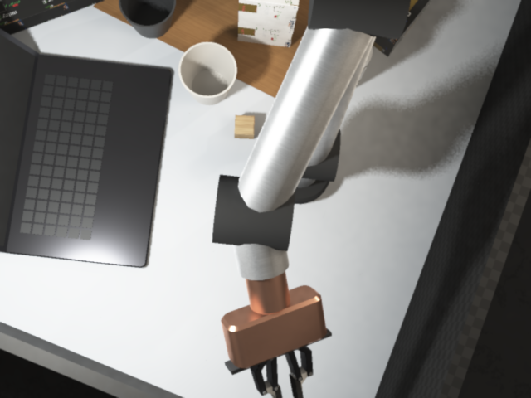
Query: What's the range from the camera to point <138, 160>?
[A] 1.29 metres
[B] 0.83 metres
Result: [A] 1.29 metres
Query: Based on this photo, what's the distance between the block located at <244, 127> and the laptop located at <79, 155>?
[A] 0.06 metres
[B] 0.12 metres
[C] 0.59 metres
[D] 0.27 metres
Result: [D] 0.27 metres
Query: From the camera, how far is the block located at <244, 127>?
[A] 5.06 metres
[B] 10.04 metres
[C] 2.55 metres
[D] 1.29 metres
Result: [D] 1.29 metres
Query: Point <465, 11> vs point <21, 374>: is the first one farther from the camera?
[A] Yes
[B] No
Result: [B] No
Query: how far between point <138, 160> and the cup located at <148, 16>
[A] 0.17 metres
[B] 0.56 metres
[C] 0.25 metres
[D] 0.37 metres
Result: [C] 0.25 metres
